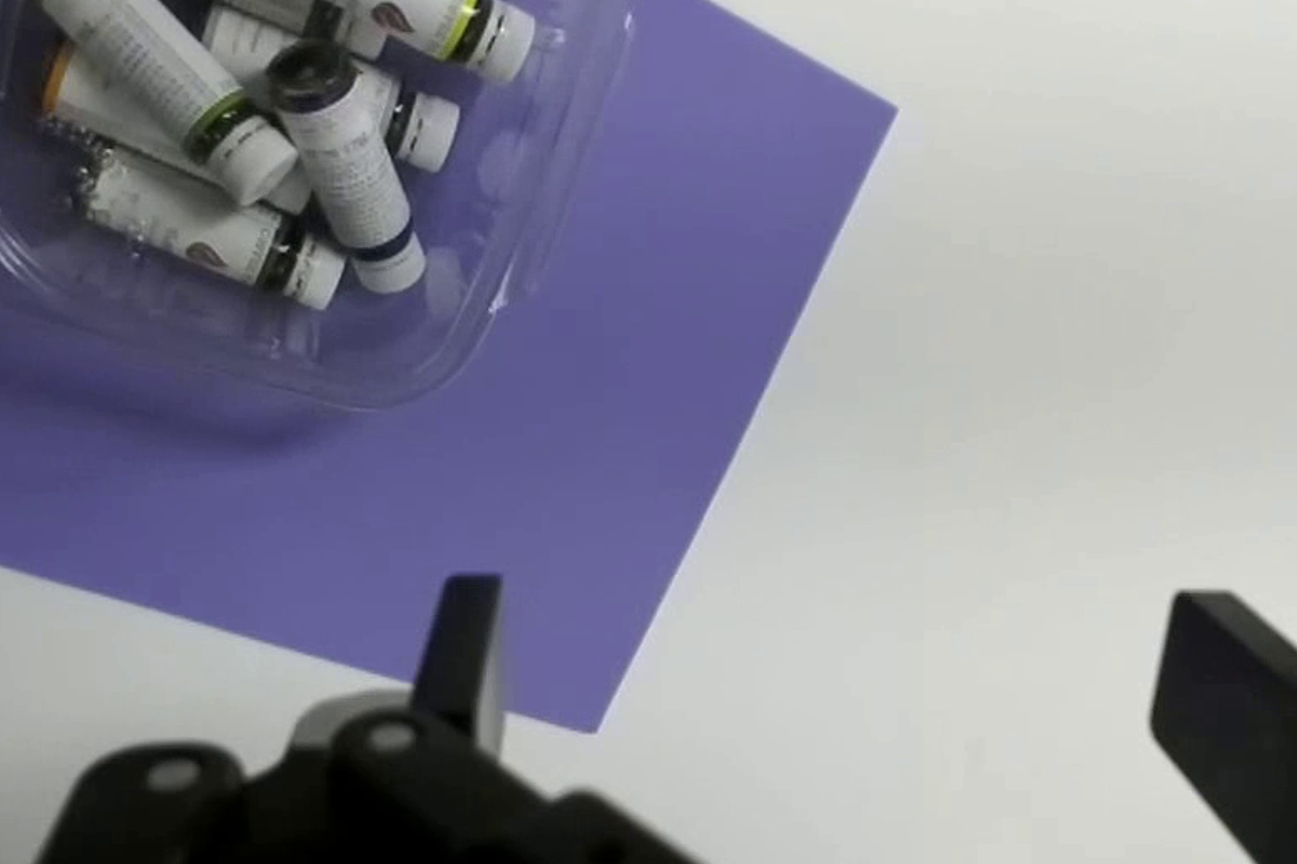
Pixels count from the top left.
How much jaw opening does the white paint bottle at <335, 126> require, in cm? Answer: About 2.3 cm.
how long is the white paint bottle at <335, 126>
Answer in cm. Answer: About 8.1 cm.
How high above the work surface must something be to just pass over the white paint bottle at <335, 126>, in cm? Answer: About 5.8 cm.
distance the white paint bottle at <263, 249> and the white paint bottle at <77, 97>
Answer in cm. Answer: About 6.3 cm.
